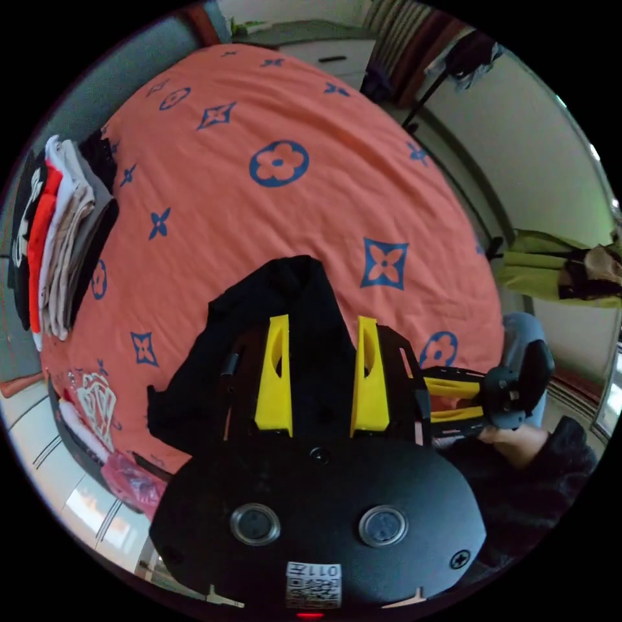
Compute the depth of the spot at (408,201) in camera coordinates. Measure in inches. 7.4in
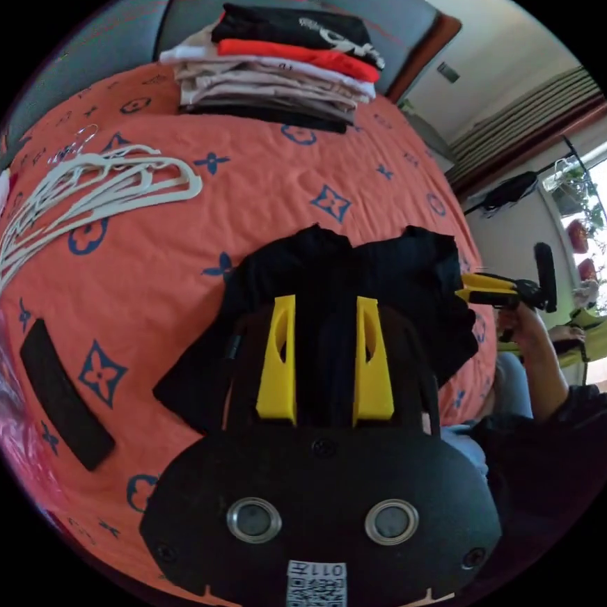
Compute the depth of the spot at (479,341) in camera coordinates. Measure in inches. 14.2in
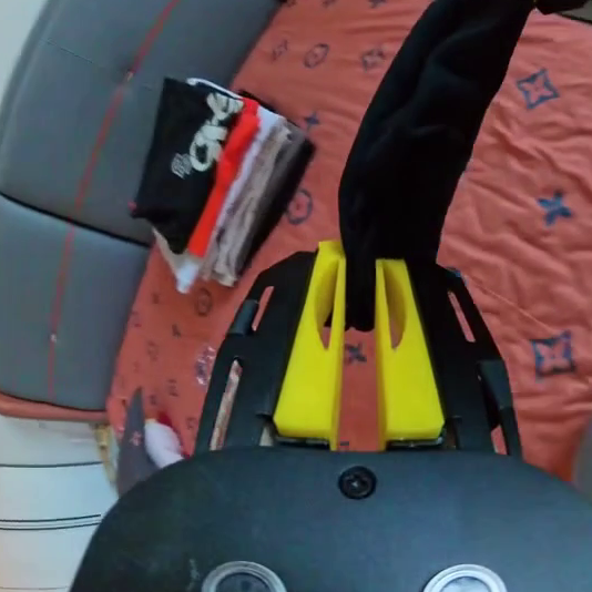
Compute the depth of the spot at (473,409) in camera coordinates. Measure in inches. 2.5in
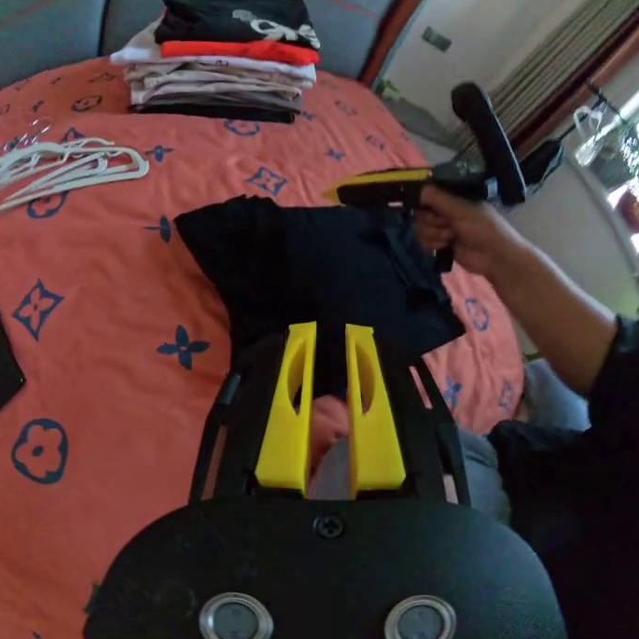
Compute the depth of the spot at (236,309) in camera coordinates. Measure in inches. 11.3in
